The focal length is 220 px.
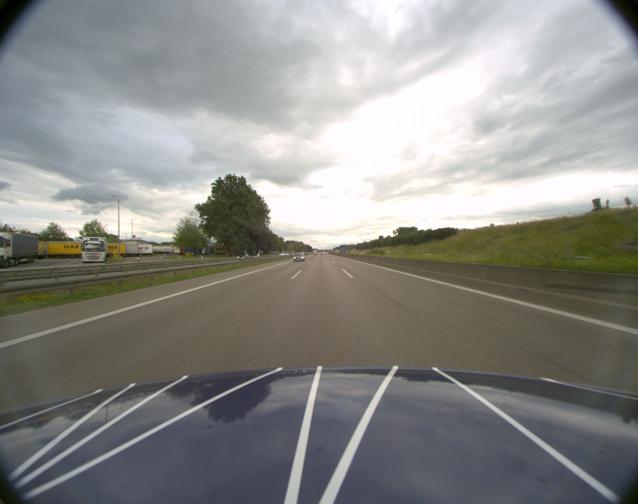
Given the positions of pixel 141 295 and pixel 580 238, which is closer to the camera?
pixel 141 295

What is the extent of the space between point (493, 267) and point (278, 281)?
1009 cm

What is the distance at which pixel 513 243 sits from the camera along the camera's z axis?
45598mm

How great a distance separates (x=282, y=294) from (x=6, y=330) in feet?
22.9

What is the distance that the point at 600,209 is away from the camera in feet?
147

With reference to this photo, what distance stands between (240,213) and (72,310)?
55.3 meters

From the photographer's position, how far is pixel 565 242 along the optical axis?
35.8m

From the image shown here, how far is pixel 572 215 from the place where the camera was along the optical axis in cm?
4118

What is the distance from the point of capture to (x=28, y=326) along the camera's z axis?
5649mm

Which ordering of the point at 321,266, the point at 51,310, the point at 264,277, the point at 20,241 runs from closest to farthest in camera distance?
the point at 51,310 < the point at 264,277 < the point at 321,266 < the point at 20,241

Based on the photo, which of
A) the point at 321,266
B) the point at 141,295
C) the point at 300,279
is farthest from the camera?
the point at 321,266

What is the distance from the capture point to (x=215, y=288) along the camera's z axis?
1095cm

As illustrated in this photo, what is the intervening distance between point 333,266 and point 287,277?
10342 mm

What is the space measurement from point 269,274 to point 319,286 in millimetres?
7382

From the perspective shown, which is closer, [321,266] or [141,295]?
[141,295]

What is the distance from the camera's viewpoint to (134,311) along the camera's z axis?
680cm

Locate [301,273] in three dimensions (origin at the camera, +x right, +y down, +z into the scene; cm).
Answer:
(-142, 147, 1731)

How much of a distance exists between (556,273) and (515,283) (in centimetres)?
97

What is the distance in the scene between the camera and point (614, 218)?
33178 millimetres

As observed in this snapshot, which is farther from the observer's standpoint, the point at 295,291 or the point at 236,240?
the point at 236,240

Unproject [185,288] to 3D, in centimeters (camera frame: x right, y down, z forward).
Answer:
(-678, 170, 1131)

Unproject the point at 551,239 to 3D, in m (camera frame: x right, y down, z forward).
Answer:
(39.97, -2.55, 38.75)

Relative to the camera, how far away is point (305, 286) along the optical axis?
1093 cm
